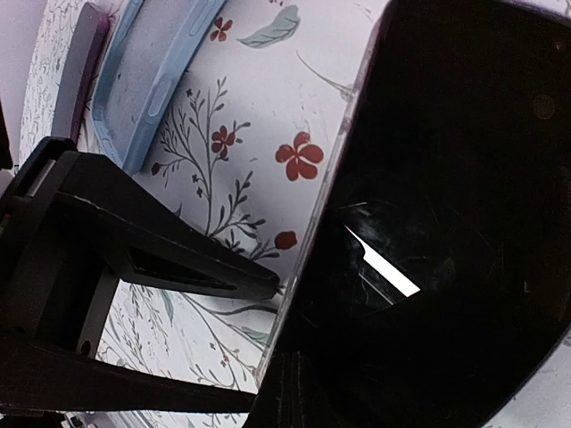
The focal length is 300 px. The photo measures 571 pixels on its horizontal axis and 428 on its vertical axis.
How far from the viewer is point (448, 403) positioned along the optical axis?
62 mm

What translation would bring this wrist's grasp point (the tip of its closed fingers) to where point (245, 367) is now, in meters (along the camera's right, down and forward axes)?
(-0.021, 0.020, 0.035)

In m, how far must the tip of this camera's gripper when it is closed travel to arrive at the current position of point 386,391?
0.03

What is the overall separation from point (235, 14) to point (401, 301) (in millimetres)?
120

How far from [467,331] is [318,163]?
0.215 feet

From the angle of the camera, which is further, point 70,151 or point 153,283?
point 153,283

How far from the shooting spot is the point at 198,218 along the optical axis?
13.0 centimetres

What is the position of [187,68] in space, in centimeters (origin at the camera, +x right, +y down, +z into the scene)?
(-4.6, -6.6, 12.4)

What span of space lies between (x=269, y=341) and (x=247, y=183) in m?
0.06

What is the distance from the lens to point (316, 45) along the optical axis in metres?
0.09

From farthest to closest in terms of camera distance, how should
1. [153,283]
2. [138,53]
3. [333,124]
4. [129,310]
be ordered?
[129,310], [138,53], [153,283], [333,124]

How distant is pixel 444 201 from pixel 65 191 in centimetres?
10.4

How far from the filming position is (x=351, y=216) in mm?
76

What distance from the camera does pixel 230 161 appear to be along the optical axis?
4.56 inches

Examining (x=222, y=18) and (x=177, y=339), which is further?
(x=177, y=339)

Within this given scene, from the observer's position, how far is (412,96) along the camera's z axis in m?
0.06

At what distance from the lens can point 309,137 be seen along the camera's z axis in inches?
3.80

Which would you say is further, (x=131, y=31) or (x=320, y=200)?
(x=131, y=31)

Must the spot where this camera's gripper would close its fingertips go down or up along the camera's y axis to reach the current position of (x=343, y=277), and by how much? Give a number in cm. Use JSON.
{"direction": "up", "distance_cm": 3.5}

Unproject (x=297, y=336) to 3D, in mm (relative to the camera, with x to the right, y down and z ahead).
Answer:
(3, 40, 93)

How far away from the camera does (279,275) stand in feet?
0.36

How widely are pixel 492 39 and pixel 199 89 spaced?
0.364ft

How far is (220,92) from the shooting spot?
0.11 metres

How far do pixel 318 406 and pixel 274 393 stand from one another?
0.49 inches

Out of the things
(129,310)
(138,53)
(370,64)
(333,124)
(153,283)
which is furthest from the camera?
(129,310)

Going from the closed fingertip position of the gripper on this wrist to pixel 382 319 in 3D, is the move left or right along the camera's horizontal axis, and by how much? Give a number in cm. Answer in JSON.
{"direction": "right", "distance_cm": 2.3}

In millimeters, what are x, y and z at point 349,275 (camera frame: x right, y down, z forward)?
(16, 17, 78)
